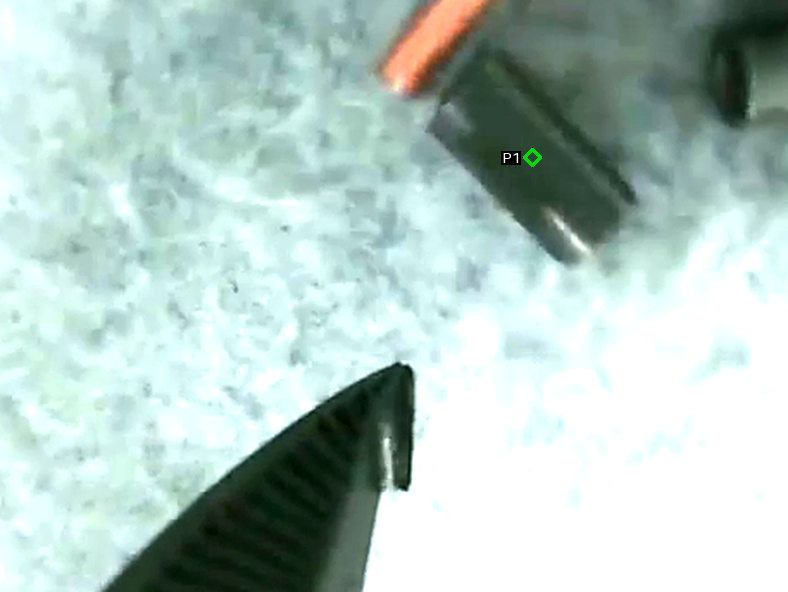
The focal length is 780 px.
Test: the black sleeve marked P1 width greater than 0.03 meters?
nope
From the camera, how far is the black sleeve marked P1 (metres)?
0.13 meters
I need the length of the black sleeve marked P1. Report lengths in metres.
0.04 meters
